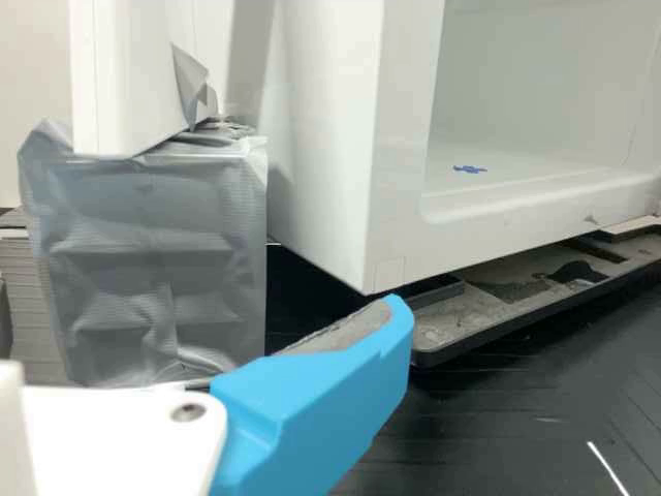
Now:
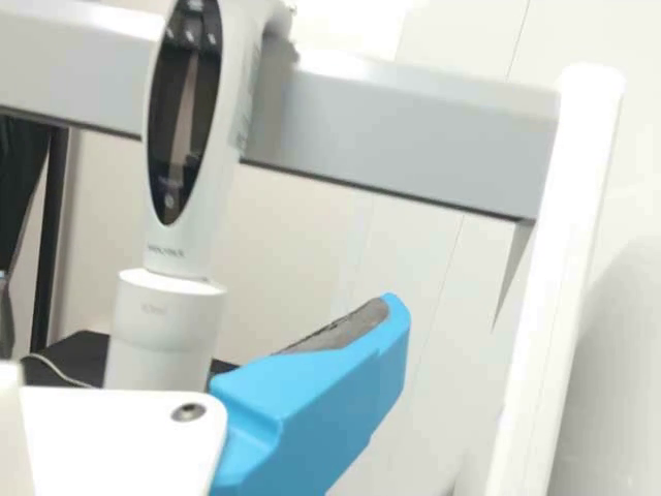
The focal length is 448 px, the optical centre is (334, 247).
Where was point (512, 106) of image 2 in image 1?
out of view
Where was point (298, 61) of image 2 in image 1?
out of view
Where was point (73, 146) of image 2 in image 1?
out of view
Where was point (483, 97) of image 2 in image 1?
out of view
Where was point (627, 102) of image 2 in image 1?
out of view
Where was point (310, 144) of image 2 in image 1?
out of view
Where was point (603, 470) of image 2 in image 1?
out of view
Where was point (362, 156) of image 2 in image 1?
out of view
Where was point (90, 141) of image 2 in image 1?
out of view
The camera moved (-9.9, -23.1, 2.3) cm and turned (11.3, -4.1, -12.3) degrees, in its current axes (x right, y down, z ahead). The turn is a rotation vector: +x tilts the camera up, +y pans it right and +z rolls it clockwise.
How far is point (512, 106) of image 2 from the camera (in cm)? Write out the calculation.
Match in image 1: out of view, so can't triangulate
Depth by eye ≈ 17.3 cm
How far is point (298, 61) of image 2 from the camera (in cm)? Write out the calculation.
Match in image 1: out of view, so can't triangulate
Depth by eye ≈ 18.0 cm
